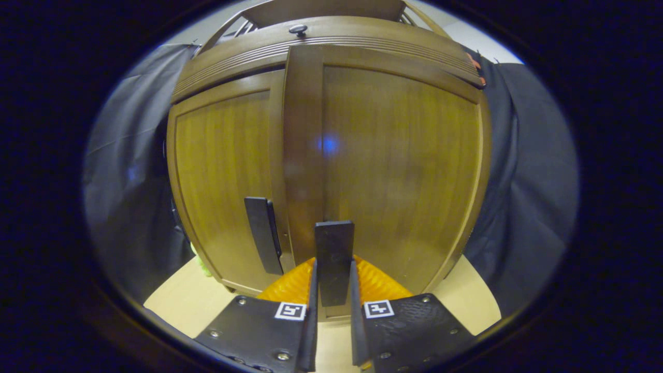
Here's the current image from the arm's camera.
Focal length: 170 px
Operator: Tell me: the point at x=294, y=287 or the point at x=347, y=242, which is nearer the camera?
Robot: The nearer to the camera, of the point at x=294, y=287 and the point at x=347, y=242, is the point at x=294, y=287.
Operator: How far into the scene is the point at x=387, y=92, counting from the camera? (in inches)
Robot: As far as I can tell, the point at x=387, y=92 is 4.3in from the camera.
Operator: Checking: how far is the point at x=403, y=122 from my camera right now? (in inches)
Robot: From where the picture was taken, the point at x=403, y=122 is about 4.7in away.
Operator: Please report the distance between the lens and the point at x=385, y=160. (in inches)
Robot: The z-distance from the camera to the point at x=385, y=160 is 5.1in.
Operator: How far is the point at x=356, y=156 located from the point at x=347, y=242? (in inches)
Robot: The estimated distance from the point at x=347, y=242 to the point at x=356, y=156 is 3.0in.
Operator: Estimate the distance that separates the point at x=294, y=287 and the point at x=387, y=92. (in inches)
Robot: Going straight from the point at x=294, y=287 to the point at x=387, y=92 covers 7.0in.
